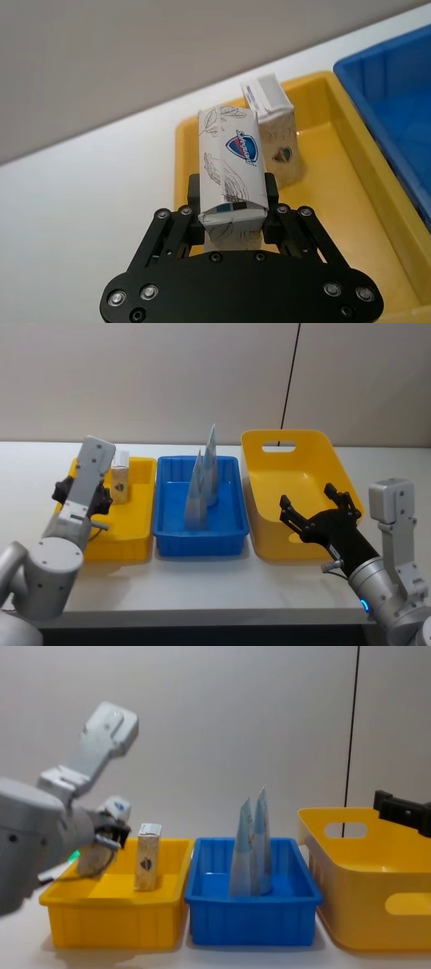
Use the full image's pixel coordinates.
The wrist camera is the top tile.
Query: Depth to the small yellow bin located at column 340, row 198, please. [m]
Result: Around 0.302 metres.
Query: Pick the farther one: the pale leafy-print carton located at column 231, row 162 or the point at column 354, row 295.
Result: The pale leafy-print carton located at column 231, row 162.
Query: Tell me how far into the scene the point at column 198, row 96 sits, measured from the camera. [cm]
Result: Around 49.3 centimetres.
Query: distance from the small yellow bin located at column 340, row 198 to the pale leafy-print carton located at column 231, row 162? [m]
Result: Around 0.191 metres.
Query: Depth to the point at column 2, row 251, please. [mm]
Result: Around 414 millimetres.
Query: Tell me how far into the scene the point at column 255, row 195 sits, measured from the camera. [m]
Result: Around 0.149 metres.
